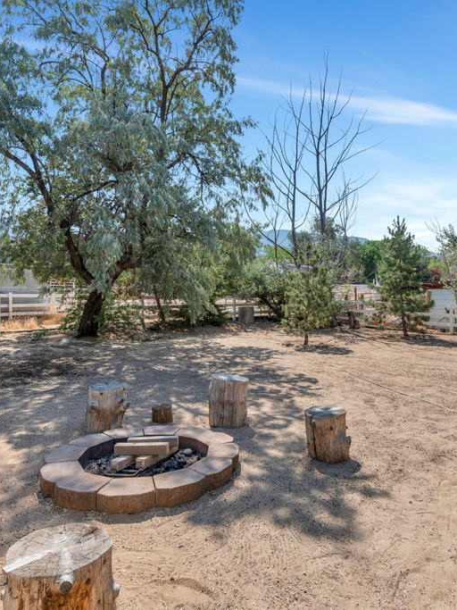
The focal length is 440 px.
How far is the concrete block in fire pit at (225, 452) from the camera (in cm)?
360.2
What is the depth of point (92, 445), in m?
3.691
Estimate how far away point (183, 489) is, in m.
3.021
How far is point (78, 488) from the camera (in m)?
2.898
